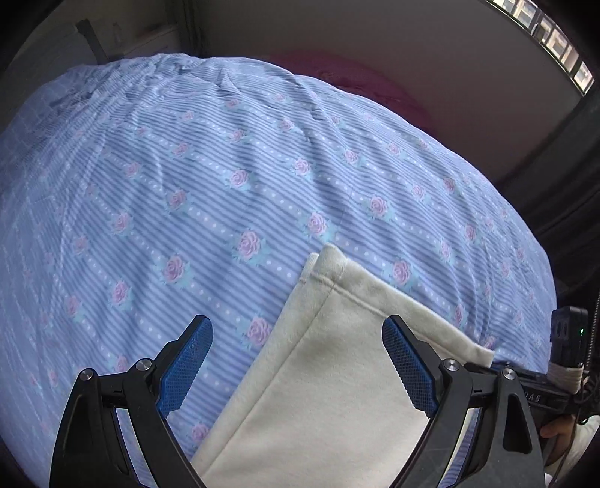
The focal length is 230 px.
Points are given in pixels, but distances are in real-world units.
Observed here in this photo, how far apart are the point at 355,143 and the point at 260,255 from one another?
6.85 inches

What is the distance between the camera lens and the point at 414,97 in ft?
2.577

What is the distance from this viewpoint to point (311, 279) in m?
0.166

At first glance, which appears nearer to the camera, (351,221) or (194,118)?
(351,221)

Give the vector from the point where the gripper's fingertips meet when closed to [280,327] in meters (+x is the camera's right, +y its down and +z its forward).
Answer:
(-0.011, 0.017, 0.029)

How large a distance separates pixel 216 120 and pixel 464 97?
105.0 centimetres

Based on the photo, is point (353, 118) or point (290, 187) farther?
point (353, 118)

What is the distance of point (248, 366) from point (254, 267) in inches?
3.02

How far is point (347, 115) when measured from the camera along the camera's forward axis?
0.264 m

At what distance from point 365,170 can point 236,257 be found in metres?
0.159

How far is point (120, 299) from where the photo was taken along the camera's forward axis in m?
0.157

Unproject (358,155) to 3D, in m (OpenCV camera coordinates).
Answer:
(0.070, -0.112, 0.236)

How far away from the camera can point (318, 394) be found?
0.151 meters

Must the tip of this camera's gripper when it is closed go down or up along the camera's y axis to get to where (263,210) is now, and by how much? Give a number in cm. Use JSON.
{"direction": "up", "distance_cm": 7.3}

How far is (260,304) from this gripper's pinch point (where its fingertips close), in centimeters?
4.9

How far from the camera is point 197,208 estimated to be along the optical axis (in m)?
0.191

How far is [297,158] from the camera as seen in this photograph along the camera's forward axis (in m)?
0.224

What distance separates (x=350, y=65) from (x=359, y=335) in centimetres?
110.1

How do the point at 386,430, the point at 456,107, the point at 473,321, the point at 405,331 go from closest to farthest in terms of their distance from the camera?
the point at 405,331 < the point at 386,430 < the point at 473,321 < the point at 456,107

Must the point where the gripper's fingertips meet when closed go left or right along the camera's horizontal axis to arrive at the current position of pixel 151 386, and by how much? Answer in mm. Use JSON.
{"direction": "left", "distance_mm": 53}

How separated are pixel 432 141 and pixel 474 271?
206 millimetres

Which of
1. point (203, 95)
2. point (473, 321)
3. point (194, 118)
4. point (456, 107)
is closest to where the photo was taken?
point (473, 321)

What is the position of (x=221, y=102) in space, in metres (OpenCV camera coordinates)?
(-0.104, -0.211, 0.256)

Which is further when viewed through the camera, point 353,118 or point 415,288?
point 353,118

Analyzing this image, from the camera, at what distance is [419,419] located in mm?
147

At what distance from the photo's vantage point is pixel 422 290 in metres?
0.188

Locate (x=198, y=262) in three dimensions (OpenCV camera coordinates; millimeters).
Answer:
(-80, 6, 177)
